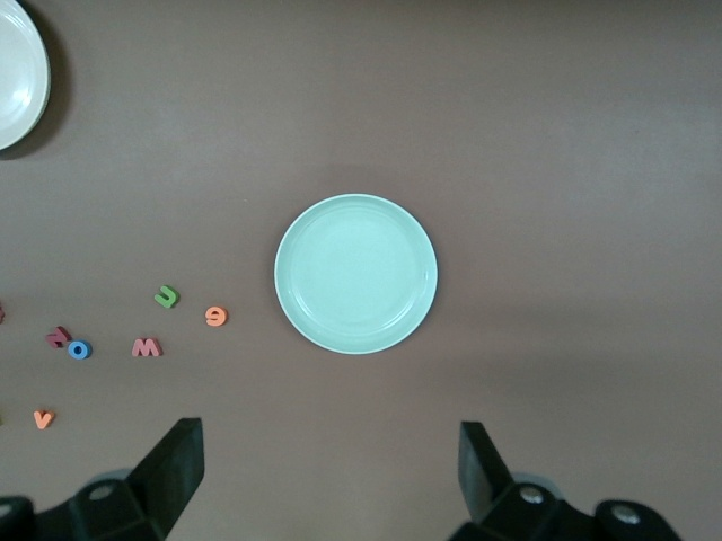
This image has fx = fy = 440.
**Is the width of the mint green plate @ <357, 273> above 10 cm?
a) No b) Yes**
b

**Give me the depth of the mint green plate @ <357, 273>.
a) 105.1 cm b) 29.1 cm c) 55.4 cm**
c

